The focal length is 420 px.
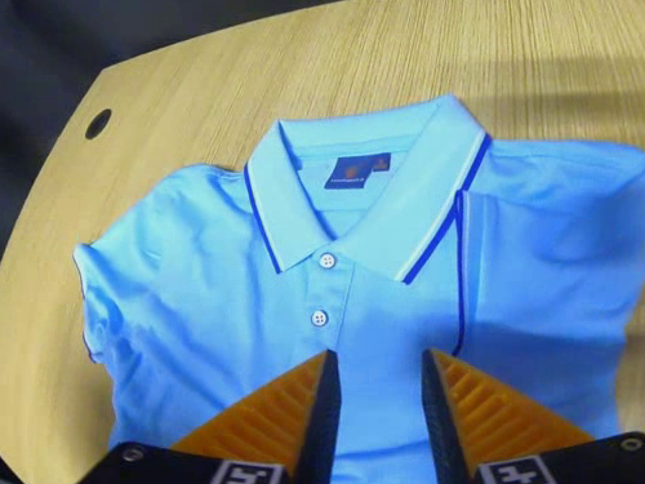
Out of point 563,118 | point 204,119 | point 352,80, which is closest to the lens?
point 563,118

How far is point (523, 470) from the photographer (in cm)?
6.8

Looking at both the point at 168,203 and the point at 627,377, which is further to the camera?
the point at 168,203

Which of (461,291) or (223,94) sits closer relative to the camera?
(461,291)

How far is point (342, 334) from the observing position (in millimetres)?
225

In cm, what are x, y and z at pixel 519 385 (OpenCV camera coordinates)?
(8.7, 7.8, 16.6)

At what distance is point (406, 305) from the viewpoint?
213mm

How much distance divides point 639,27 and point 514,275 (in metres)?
0.222

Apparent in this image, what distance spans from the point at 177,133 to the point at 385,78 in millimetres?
209

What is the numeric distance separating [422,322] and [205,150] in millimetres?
245

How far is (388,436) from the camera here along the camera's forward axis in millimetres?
190

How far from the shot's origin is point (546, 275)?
17.8 centimetres

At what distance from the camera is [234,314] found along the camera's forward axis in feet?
0.868

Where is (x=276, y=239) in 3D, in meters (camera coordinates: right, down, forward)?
(-0.029, -0.001, 0.266)

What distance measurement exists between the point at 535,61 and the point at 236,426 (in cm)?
27.9

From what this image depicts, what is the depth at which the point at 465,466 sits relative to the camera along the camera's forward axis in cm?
8.0

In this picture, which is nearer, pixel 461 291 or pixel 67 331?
pixel 461 291

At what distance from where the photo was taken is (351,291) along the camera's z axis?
0.232m

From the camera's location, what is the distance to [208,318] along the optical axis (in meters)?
0.272

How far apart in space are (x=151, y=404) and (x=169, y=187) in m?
0.197

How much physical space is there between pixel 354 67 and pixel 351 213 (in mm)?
142

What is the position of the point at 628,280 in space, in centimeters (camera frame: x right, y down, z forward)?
(13.8, 2.6, 15.3)

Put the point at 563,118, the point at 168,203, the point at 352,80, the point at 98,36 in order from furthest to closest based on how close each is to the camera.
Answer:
1. the point at 98,36
2. the point at 168,203
3. the point at 352,80
4. the point at 563,118
